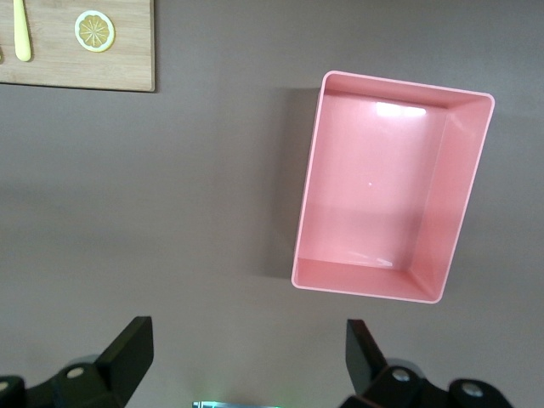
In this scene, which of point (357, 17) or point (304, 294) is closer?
point (357, 17)

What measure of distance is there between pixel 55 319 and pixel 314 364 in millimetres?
513

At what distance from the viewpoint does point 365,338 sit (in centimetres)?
12.7

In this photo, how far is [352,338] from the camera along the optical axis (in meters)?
0.137

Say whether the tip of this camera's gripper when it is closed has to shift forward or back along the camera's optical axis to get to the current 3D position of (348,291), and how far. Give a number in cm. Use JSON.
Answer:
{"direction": "forward", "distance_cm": 34.7}

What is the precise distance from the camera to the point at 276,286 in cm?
61.5

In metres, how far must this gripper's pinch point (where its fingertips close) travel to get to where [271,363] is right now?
0.552

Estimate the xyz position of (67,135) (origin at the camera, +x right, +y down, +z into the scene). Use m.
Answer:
(-0.349, -0.118, 0.551)

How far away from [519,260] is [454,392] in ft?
2.127

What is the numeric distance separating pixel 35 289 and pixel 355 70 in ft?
2.293

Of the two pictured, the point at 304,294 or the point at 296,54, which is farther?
the point at 304,294

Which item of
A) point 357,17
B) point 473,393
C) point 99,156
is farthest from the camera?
point 99,156

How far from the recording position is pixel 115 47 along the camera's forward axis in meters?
0.512

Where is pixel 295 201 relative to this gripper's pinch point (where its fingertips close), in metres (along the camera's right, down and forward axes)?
(0.048, -0.066, 0.414)

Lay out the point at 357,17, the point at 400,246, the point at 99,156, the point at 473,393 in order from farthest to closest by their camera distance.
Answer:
the point at 400,246 > the point at 99,156 > the point at 357,17 > the point at 473,393

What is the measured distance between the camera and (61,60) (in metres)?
0.516

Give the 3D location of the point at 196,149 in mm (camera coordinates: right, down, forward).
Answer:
(-131, -95, 557)

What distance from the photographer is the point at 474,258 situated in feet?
1.975

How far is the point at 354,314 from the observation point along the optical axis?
62.8 cm

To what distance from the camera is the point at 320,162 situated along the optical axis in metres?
0.561

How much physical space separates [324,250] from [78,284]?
0.463m

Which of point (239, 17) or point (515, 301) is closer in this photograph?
point (239, 17)

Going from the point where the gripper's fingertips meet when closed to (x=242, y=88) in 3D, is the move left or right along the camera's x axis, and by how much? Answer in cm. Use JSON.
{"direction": "left", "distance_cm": 4.1}

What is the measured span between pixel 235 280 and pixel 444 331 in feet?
1.374

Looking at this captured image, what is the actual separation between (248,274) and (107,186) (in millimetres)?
294

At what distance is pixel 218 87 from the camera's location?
0.535m

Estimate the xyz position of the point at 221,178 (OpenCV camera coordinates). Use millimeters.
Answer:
(-91, -47, 568)
